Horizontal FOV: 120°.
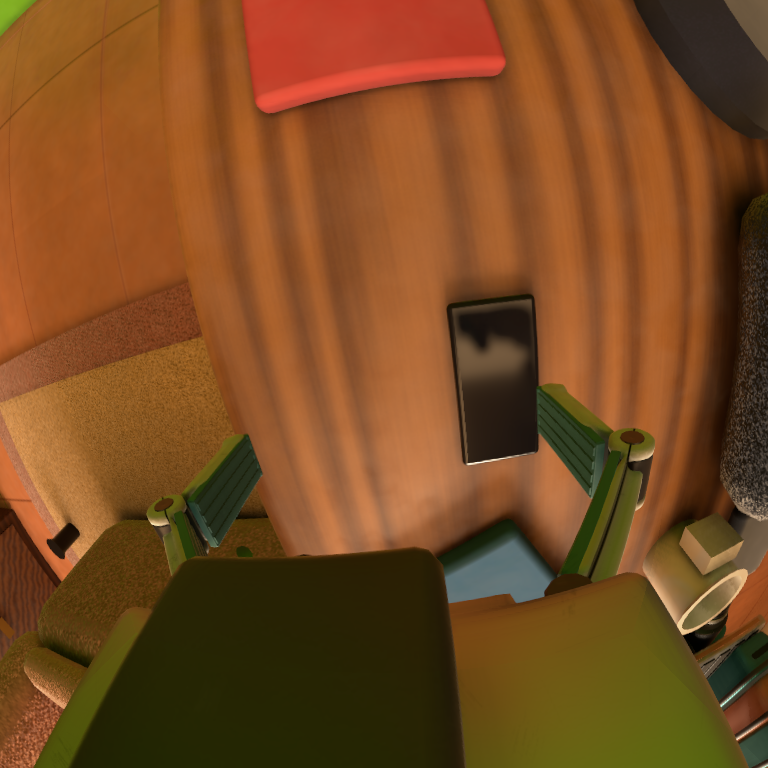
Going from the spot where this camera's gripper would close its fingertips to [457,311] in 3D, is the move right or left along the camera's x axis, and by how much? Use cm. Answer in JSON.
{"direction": "right", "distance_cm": 4.2}

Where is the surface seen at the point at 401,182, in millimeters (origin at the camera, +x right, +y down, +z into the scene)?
(11, -125, 206)

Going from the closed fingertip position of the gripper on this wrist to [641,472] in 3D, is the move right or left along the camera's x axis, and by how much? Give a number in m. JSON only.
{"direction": "right", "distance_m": 0.080}

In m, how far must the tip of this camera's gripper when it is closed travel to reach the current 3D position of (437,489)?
0.129

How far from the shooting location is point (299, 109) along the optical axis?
0.619 ft

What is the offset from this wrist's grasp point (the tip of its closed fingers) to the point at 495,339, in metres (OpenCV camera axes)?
(0.068, -0.053, 0.059)

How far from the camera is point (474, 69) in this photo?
0.532 ft

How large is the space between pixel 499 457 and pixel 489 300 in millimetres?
115

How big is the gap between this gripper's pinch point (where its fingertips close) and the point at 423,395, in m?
0.086

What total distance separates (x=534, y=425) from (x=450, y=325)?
0.317ft

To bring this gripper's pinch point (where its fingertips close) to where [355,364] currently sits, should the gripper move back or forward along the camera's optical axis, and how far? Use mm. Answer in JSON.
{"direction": "forward", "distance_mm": 76}

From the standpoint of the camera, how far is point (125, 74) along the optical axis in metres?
0.509

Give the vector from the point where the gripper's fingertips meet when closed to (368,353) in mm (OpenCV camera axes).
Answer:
(-14, -45, 73)

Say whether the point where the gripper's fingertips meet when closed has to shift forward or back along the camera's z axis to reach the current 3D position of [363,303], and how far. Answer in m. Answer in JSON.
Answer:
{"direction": "forward", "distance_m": 0.062}

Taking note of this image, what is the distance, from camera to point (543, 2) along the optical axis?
146 mm

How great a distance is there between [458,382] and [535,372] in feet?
0.178

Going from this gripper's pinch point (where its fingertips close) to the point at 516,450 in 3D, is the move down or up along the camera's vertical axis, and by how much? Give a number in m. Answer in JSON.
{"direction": "down", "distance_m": 0.025}

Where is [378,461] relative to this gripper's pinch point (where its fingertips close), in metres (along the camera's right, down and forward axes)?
(-0.008, 0.034, 0.101)

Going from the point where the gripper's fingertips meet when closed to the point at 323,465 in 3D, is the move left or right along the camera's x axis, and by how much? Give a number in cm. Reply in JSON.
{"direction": "left", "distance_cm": 5.0}

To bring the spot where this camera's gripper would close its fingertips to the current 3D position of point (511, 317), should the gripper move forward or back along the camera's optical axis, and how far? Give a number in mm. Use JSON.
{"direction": "forward", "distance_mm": 53}
